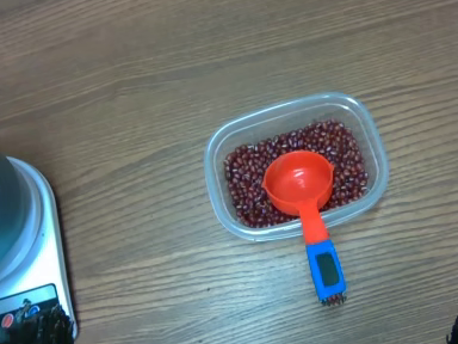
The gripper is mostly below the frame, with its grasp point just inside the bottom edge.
hand lateral shift for the orange scoop at pixel x=297, y=183: 3 centimeters to the right.
lateral gap from the jaws to the blue grip at pixel x=327, y=271: 5 centimeters to the right.
fingertip plane to the blue grip at pixel x=327, y=271: 17 centimeters.
